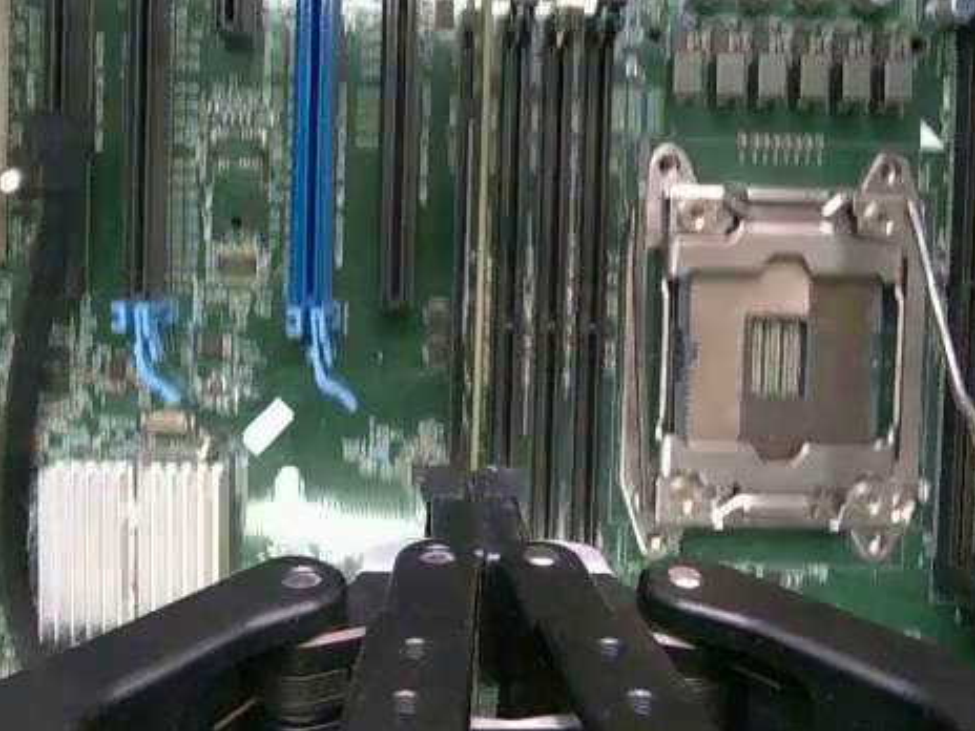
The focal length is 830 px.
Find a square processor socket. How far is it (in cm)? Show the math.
Pixel: (784, 326)
Edges: (774, 526), (787, 188)
Size in the image = √((787 − 774)² + (526 − 188)²) = 338 px
True size ≈ 8.4 cm
Distance = focal length × true size ÷ size in the image = 830 × 8.4 ÷ 338 = 20.6 cm
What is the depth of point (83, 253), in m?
0.20
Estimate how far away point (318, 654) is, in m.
0.10
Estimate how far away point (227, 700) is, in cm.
9.1
